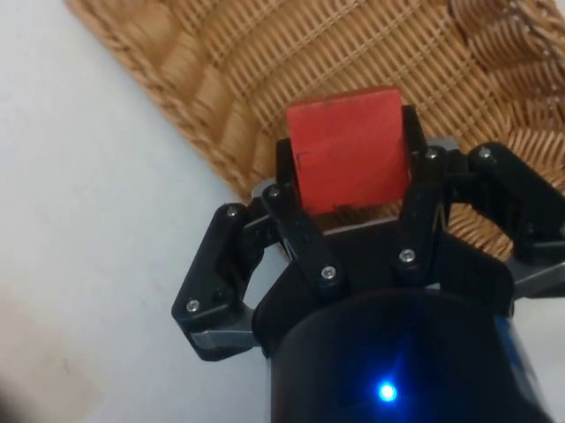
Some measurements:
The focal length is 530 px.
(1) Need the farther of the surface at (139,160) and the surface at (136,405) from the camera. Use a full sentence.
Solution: Of the surface at (139,160) and the surface at (136,405), the one with the larger depth is the surface at (136,405).
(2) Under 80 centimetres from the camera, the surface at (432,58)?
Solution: yep
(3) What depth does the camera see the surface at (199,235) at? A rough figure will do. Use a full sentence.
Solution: From the lens, the surface at (199,235) is about 37 centimetres away.
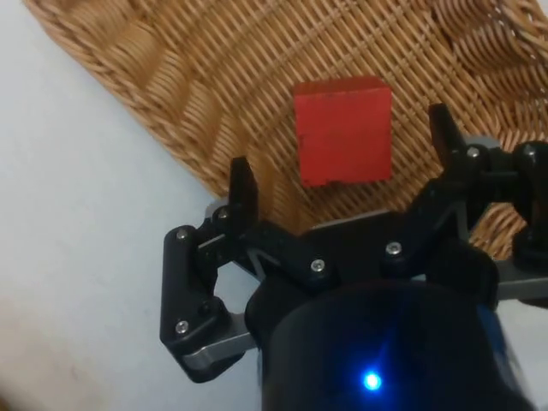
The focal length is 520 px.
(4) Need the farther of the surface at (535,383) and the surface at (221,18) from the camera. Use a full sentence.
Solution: Of the surface at (535,383) and the surface at (221,18), the one with the larger depth is the surface at (535,383).
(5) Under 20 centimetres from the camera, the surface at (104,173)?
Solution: nope
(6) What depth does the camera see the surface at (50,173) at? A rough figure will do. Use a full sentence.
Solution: From the lens, the surface at (50,173) is about 34 centimetres away.
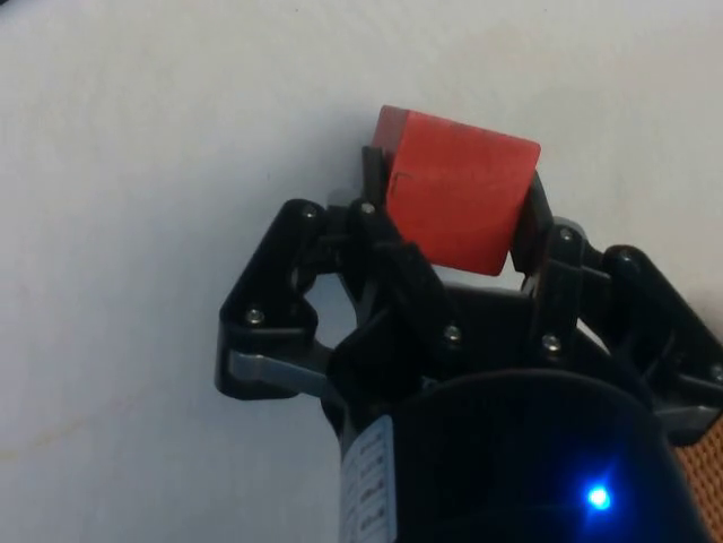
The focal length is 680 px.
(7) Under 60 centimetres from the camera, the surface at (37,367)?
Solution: yep
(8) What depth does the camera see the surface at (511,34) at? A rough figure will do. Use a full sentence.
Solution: From the lens, the surface at (511,34) is about 31 centimetres away.
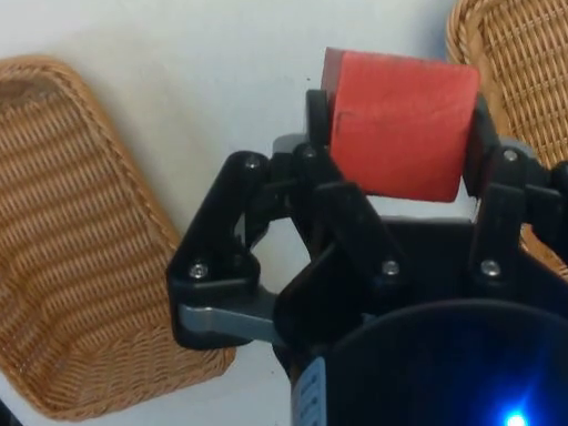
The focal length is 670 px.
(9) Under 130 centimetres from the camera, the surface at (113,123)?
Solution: yep
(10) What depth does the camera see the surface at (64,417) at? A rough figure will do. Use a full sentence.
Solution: From the lens, the surface at (64,417) is about 60 centimetres away.
